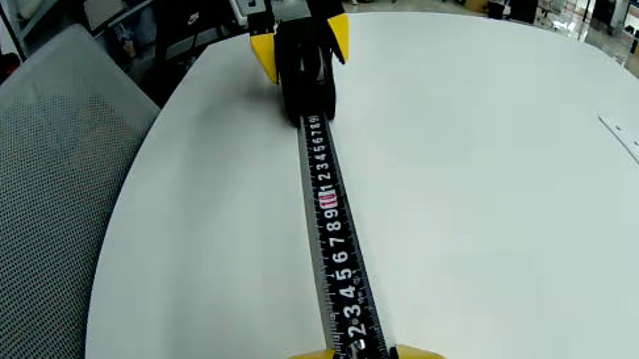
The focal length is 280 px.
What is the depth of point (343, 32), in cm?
21.0
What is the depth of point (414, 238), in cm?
16.4
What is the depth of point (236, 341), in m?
0.13
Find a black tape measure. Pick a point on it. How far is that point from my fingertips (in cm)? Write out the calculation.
Where the fingertips would meet: pixel (364, 346), depth: about 12.5 cm
Black tape measure: pixel (347, 304), depth: about 13.1 cm
Ahead = object depth - fingertip depth = 13.1 - 12.5 = 0.6 cm
Right of the fingertips: about -0.8 cm
Down from the fingertips: about -2.0 cm
Straight-line distance = sqrt(ahead^2 + right^2 + down^2) = sqrt(0.6^2 + (-0.8)^2 + (-2.0)^2) = 2.2 cm
